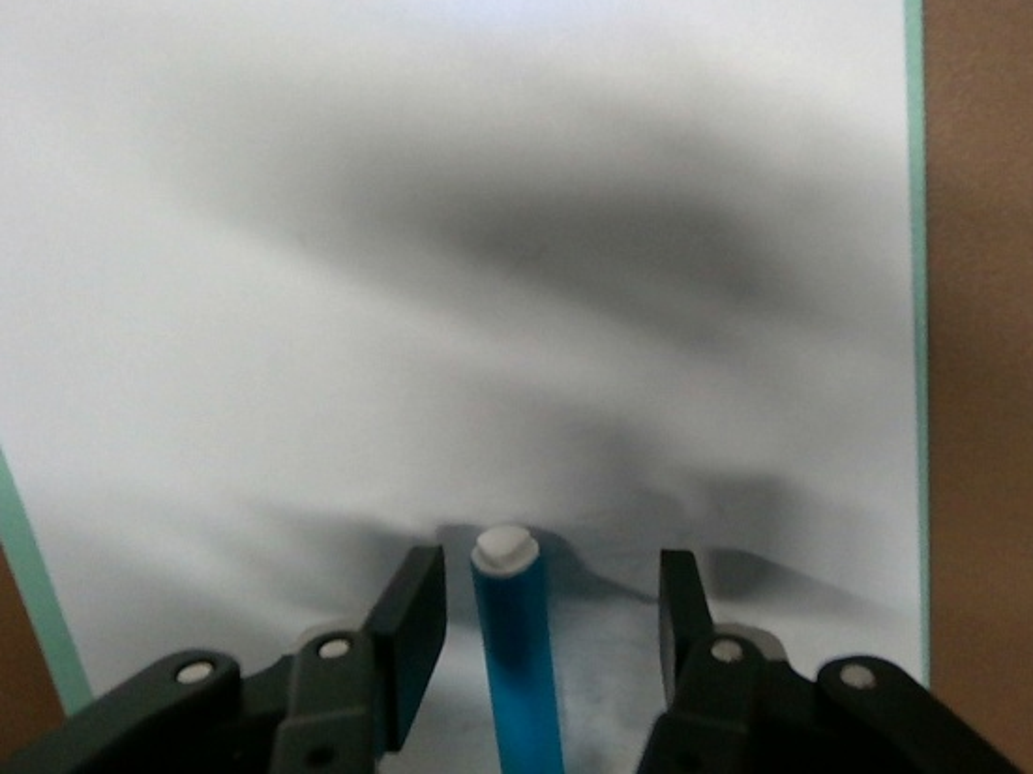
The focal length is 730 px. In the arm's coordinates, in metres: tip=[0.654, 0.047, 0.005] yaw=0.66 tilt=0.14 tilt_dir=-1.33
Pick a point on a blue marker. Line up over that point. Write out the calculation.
Blue marker: at (516, 660)
Spot straight below the gripper: (558, 581)
Offset right in the picture: about -0.009 m
Offset up in the picture: about -0.015 m
Picture right, in the arm's axes = (cos(yaw), sin(yaw)) = (cos(0.66), sin(0.66)) = (0.790, 0.613)
Picture up, in the arm's axes = (-sin(yaw), cos(yaw)) = (-0.613, 0.790)
Move = offset right * picture right + offset up * picture up = -0.009 * (0.790, 0.613) + (-0.015) * (-0.613, 0.790) = (0.002, -0.017) m
New position = tip + move = (0.654, 0.047) + (0.002, -0.017) = (0.656, 0.030) m
Length of the move = sqrt(0.002^2 + (-0.017)^2) = 0.017 m
Lined up before the move (within 0.02 m)? 0.017 < 0.02, so yes
